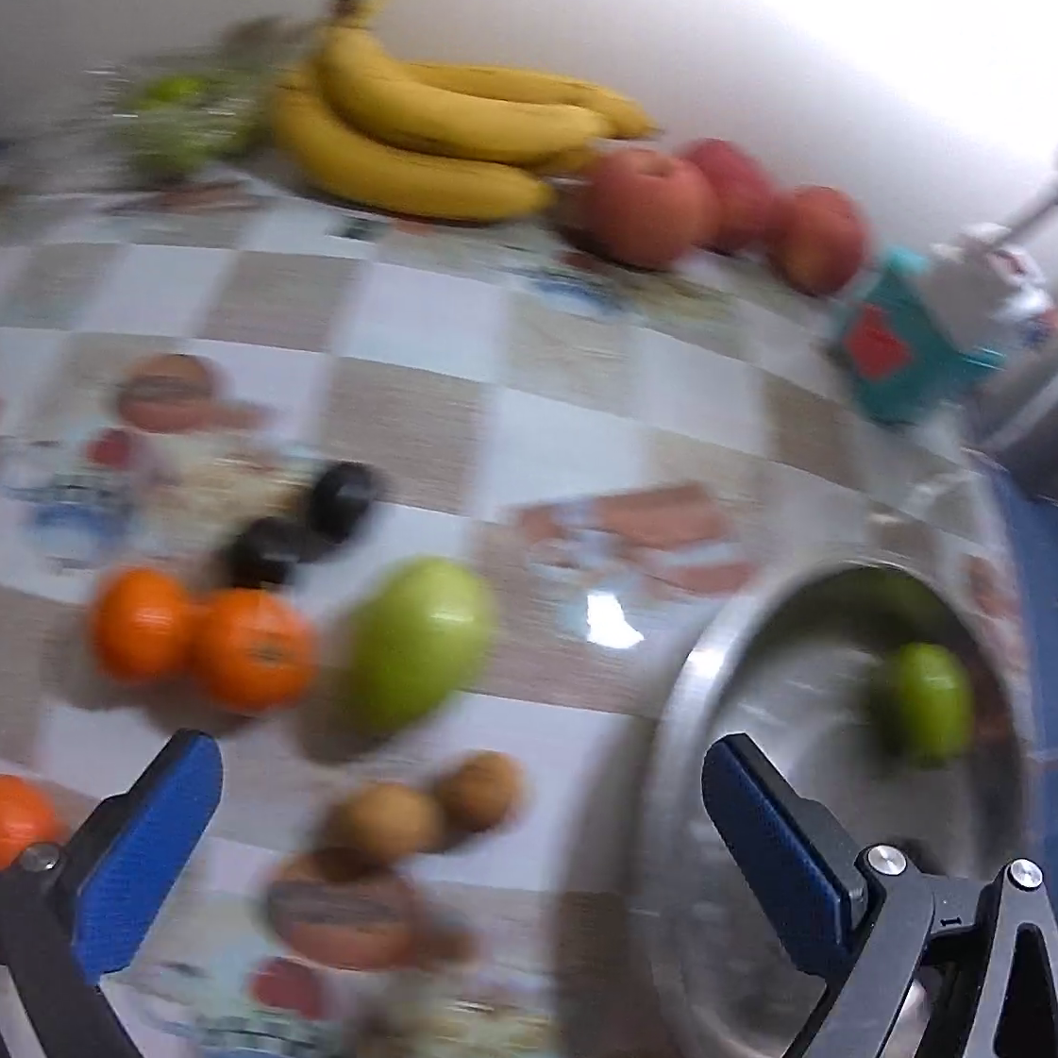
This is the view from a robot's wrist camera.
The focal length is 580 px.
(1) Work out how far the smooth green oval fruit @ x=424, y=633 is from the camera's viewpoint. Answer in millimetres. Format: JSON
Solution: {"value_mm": 152}
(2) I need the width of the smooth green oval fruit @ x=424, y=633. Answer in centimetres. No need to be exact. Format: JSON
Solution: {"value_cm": 5}
